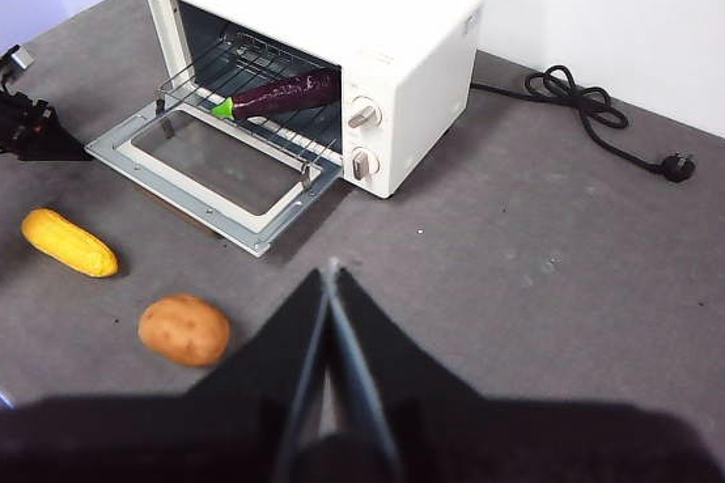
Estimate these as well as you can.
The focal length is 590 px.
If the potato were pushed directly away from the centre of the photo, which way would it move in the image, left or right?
left
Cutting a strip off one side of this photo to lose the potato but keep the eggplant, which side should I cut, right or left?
left
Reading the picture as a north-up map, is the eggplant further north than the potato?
yes
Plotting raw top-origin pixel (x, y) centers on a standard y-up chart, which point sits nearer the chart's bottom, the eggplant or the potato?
the eggplant
